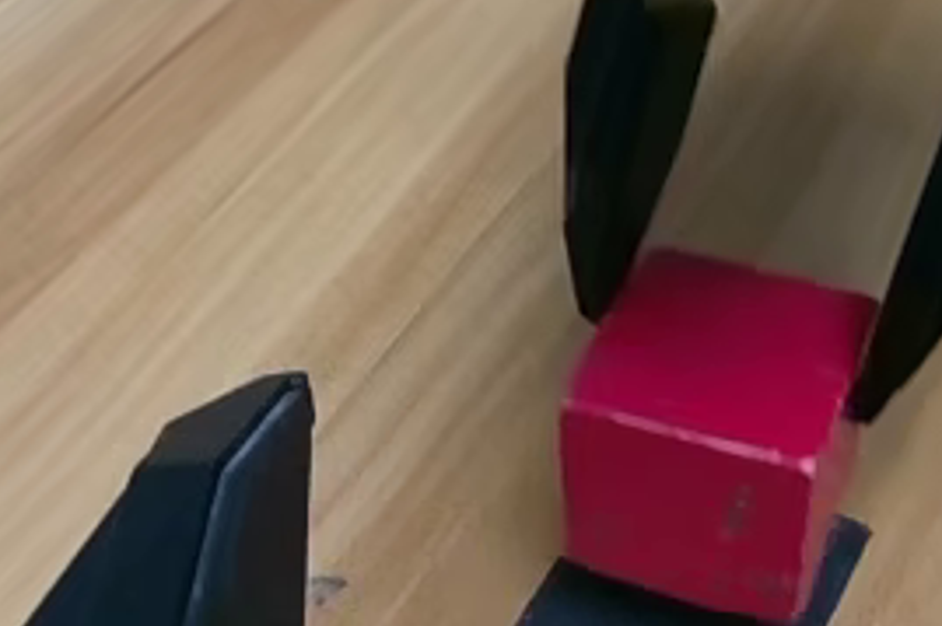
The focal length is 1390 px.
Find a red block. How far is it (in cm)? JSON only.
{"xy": [709, 435], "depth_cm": 21.0}
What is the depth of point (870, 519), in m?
0.260
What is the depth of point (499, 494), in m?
0.267
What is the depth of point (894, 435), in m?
0.272
